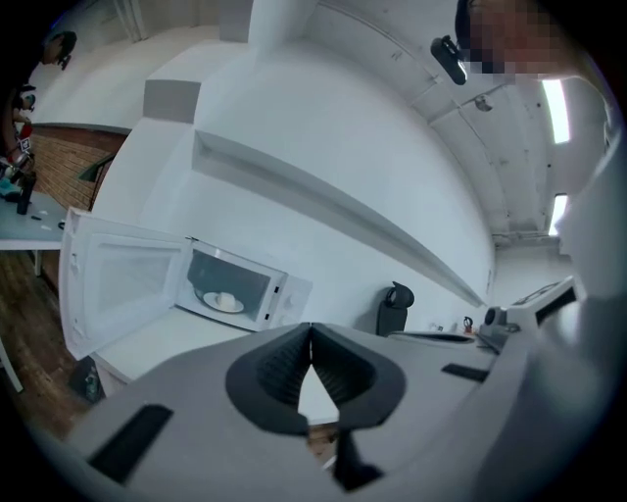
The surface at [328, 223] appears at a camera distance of 896 millimetres.
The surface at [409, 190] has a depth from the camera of 926 millimetres.
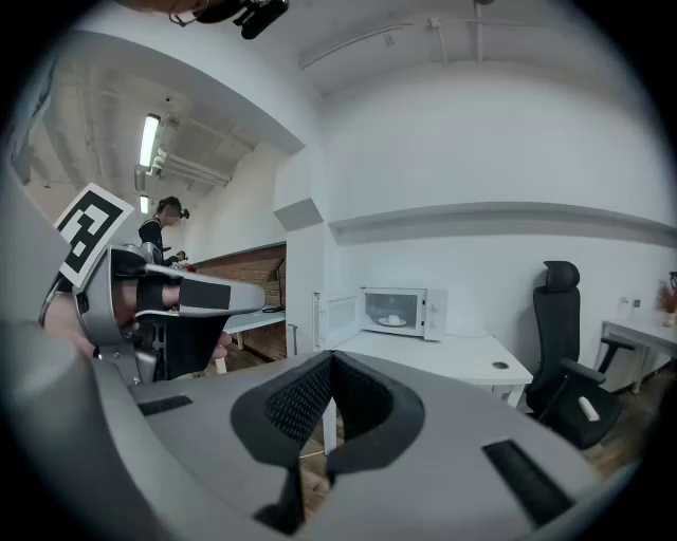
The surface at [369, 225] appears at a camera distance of 1188 millimetres.
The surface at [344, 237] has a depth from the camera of 1288 millimetres.
